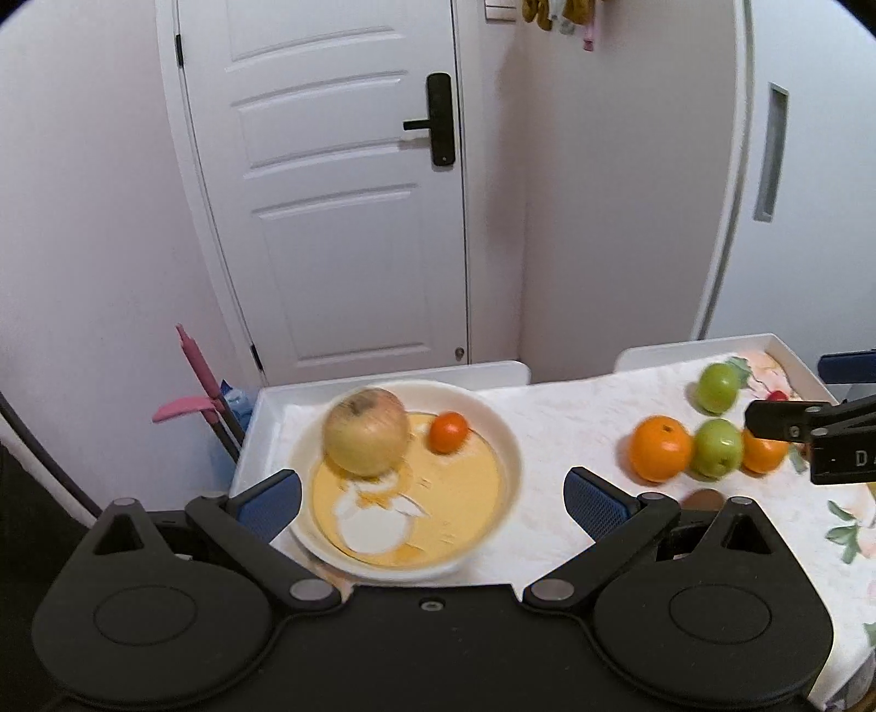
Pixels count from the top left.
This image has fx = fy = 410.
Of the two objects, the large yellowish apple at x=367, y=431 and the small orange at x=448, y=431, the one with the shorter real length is the small orange.
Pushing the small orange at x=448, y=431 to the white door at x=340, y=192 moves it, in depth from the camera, farther
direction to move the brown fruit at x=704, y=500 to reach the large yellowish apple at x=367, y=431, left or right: left
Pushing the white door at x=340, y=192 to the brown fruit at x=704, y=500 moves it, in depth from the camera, closer
